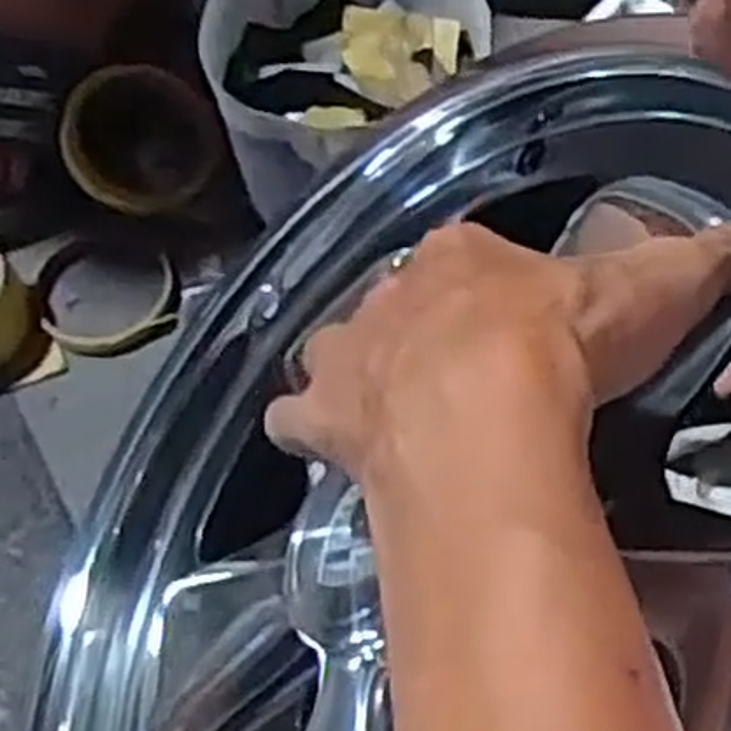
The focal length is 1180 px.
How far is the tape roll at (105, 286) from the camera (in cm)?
72.5
